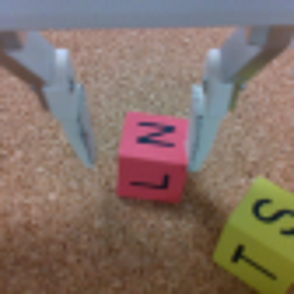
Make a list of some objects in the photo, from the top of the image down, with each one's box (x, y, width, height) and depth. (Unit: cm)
1. red letter cube: [119, 112, 70, 91]; 18.0 cm
2. yellow letter cube: [214, 178, 80, 116]; 15.6 cm

